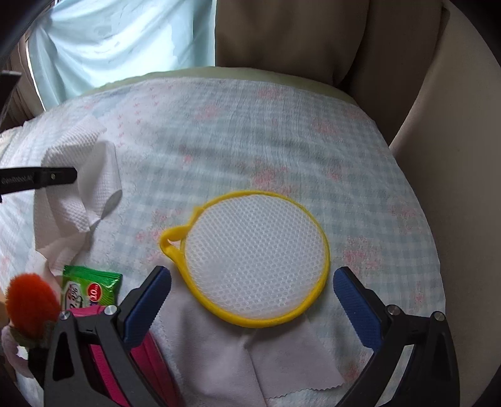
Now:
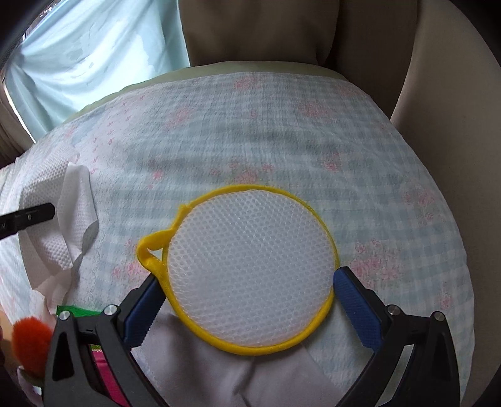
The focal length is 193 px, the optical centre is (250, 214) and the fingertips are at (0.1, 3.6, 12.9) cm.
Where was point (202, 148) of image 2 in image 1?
[229, 143]
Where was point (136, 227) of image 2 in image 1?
[164, 200]
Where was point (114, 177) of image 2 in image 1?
[143, 153]
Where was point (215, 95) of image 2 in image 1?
[241, 99]
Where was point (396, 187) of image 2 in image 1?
[384, 200]
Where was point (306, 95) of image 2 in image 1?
[320, 113]
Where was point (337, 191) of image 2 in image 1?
[336, 195]
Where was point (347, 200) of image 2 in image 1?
[343, 204]
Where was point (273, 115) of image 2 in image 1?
[291, 127]
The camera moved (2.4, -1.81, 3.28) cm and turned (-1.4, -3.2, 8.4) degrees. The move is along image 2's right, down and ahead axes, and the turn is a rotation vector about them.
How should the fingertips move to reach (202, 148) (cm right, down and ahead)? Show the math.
In image 1: (229, 143)
Lens distortion: too large to triangulate
Estimated depth ≈ 18.1 cm
Right of the camera ≈ -4.9 cm
Down from the camera ≈ -6.6 cm
Offset = (right, down, depth) - fingertips = (-4.9, -6.6, 18.1) - (0.1, 3.6, 12.9) = (-5.0, -10.2, 5.2) cm
Would the fingertips close on that exact spot? no
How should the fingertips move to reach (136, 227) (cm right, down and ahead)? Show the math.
In image 1: (164, 200)
Lens distortion: too large to triangulate
Estimated depth ≈ 14.5 cm
Right of the camera ≈ -9.9 cm
Down from the camera ≈ 1.2 cm
Offset = (right, down, depth) - fingertips = (-9.9, 1.2, 14.5) - (0.1, 3.6, 12.9) = (-10.0, -2.4, 1.6) cm
Would the fingertips close on that exact spot? no
